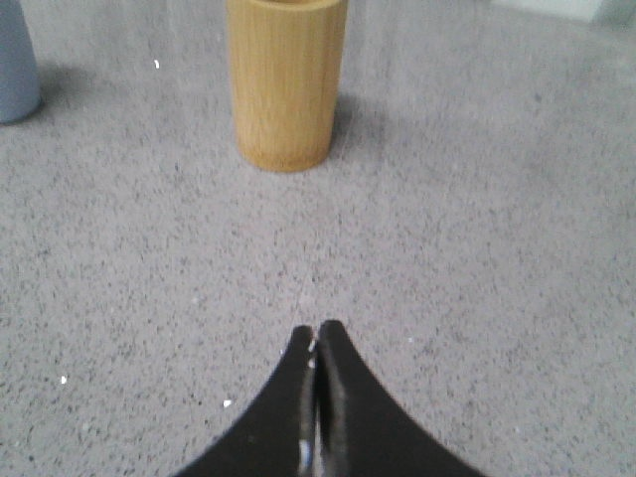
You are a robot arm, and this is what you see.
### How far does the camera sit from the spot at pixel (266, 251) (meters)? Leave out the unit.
0.329

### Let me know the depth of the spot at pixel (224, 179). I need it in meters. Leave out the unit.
0.371

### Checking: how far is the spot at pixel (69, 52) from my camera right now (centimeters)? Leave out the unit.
46.5

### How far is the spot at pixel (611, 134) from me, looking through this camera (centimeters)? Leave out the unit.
45.4

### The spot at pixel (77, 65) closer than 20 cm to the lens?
no

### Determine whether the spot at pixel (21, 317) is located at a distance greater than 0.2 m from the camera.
yes

